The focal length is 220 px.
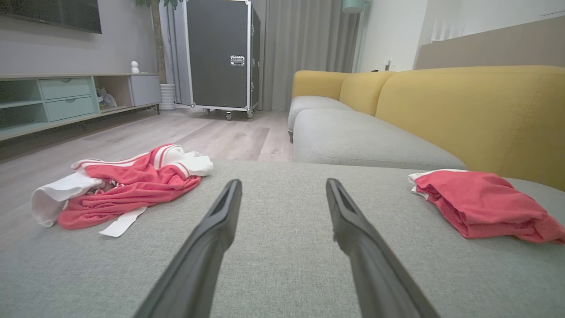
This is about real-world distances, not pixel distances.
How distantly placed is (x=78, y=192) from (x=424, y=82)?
141.7 centimetres

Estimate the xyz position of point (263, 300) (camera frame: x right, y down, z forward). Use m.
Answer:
(-0.018, 0.123, 0.200)

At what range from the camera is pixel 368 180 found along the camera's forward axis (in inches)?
17.04

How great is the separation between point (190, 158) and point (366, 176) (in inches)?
14.06

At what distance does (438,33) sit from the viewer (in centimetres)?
160.8

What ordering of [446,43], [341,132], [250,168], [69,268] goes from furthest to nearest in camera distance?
[446,43]
[341,132]
[250,168]
[69,268]

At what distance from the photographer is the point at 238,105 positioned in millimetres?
2652

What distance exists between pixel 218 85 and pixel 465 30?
2.340 metres

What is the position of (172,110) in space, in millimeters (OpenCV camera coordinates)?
(-1565, -828, 3042)

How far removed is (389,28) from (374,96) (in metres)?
1.089

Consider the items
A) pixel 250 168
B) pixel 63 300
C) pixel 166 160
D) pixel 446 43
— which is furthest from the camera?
pixel 446 43

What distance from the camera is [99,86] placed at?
219.9 centimetres

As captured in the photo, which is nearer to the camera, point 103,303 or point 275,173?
point 103,303

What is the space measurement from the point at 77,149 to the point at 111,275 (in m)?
1.872

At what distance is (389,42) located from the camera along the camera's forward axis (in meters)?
2.220

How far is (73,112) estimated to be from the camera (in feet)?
5.295

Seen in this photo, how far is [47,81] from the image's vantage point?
1392 millimetres

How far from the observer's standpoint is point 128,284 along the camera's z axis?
0.204m

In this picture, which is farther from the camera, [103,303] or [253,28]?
[253,28]

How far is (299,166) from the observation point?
0.493 meters

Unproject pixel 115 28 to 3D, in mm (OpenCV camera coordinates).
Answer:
(-1880, -1582, 2315)

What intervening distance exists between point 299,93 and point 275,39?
46.10 inches
